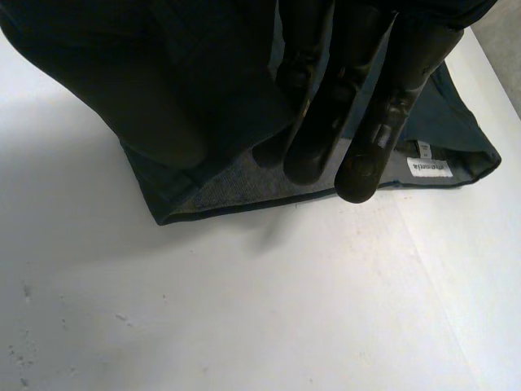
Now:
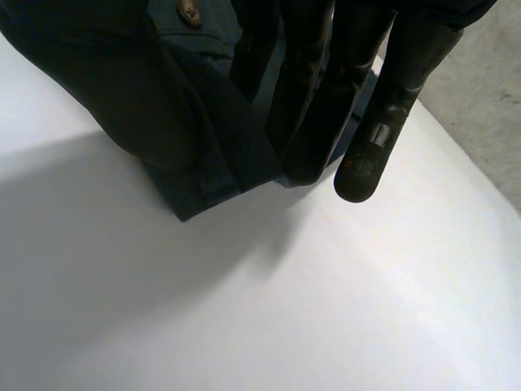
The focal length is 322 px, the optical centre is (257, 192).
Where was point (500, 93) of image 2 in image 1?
out of view
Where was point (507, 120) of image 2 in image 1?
out of view
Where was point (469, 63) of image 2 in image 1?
out of view
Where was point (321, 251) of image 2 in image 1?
[419, 313]
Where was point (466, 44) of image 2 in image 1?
out of view
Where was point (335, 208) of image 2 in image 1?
[440, 277]
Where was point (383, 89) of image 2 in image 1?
on the gripper
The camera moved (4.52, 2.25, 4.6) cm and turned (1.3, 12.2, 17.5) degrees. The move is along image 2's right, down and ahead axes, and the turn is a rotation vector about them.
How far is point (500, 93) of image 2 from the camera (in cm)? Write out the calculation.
In image 1: out of view, so can't triangulate
Depth by eye: about 56.5 cm
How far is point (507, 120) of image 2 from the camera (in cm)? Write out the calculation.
In image 1: out of view, so can't triangulate
Depth by eye: about 57.4 cm
